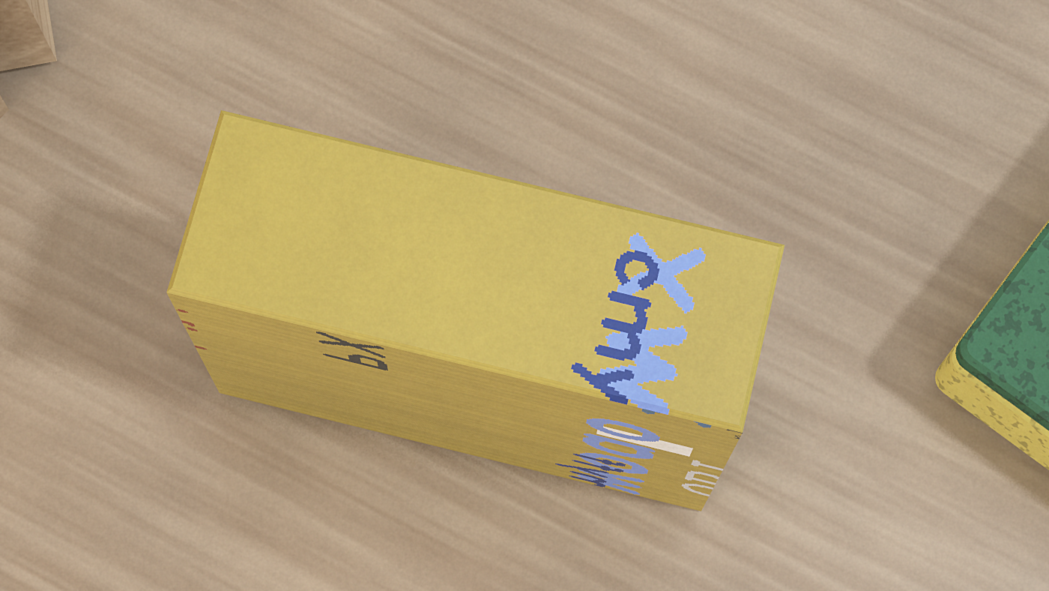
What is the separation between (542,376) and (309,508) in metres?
0.081

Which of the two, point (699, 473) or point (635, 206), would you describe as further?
point (635, 206)

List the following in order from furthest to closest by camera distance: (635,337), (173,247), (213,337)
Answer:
1. (173,247)
2. (213,337)
3. (635,337)

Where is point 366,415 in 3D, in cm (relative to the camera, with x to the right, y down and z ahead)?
(-2.7, 2.1, 39.2)

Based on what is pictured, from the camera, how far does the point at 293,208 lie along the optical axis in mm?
342

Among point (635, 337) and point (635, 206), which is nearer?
point (635, 337)

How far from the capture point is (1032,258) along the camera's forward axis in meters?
0.389

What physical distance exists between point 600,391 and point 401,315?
0.105 ft

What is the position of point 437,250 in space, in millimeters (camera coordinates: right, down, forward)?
(-13, -7, 341)

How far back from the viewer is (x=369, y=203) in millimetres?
343

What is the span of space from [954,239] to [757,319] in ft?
0.295

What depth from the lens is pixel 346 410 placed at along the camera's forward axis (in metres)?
0.392

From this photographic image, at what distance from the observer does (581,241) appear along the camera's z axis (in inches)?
13.45

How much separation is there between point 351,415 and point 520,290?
6.7 cm

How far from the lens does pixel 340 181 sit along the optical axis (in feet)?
1.127

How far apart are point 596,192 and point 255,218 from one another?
0.306ft

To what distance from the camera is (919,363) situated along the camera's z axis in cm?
41.0

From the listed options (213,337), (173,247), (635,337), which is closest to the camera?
(635,337)

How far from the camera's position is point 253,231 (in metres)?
0.341

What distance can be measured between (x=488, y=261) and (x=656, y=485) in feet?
0.221

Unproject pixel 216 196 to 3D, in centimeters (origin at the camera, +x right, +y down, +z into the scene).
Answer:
(-4.7, -1.5, 34.3)

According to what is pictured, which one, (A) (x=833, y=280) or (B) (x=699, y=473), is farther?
(A) (x=833, y=280)

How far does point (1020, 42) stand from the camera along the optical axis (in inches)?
16.79
